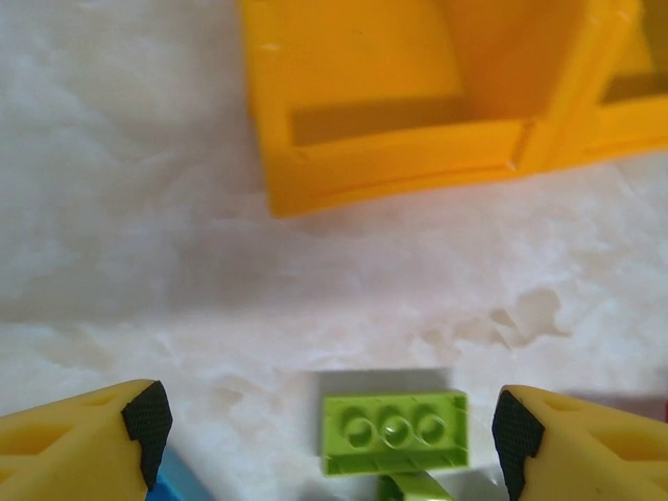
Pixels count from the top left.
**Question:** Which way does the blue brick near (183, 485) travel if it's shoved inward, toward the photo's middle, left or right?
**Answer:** right

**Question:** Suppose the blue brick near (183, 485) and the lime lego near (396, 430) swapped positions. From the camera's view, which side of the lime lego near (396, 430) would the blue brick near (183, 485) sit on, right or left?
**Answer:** right

